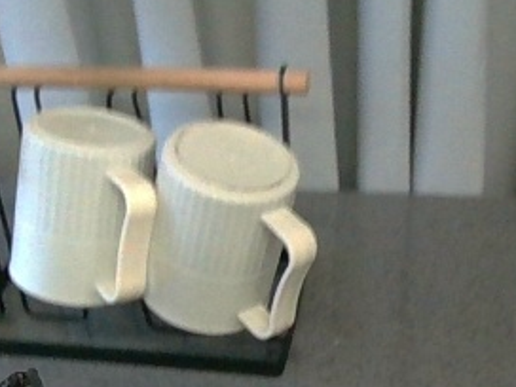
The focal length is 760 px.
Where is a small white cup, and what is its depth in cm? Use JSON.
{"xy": [86, 196], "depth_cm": 41.6}
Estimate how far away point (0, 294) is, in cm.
55.7
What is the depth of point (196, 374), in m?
0.481
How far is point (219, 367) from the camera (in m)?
0.480
